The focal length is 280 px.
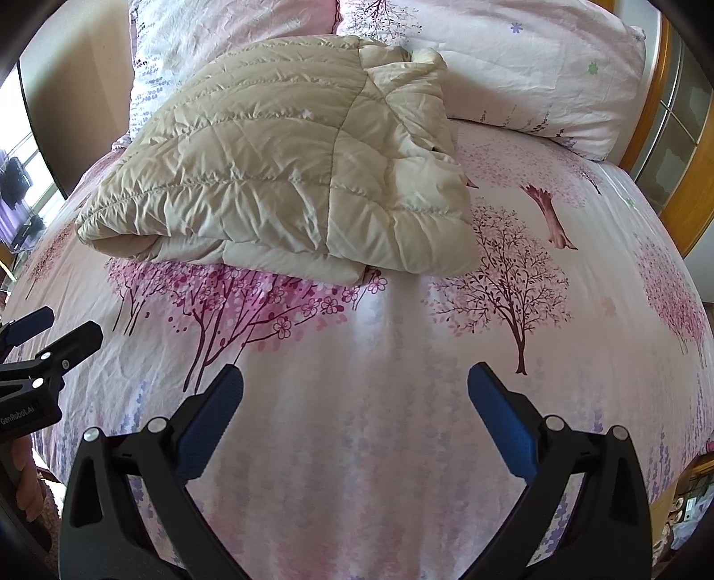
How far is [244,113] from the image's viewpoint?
123 mm

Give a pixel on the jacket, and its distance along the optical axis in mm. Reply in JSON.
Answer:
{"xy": [285, 165], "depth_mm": 120}

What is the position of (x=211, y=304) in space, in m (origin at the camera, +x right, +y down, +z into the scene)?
(-0.094, 0.008, 0.160)

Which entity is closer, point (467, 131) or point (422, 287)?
point (422, 287)

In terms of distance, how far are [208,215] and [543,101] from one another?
44.2cm

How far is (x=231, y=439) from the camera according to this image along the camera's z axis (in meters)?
0.11

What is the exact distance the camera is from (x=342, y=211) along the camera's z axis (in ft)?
0.41

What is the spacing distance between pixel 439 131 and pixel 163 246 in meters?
0.21

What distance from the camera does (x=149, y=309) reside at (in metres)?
0.16

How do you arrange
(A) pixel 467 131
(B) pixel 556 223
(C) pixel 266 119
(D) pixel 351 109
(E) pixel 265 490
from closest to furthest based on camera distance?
(E) pixel 265 490 < (C) pixel 266 119 < (D) pixel 351 109 < (B) pixel 556 223 < (A) pixel 467 131

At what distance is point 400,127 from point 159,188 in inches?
5.89

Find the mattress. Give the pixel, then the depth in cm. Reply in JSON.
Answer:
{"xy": [557, 357], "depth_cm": 13.7}

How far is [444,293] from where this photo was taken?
0.537ft

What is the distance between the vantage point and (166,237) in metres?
0.15

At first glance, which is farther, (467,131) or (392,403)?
(467,131)

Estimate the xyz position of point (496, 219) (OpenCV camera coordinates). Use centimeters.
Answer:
(11.8, -6.2, 20.6)

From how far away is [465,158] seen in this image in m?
0.26

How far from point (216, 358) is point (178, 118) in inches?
6.32

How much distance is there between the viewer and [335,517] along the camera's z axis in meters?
0.09
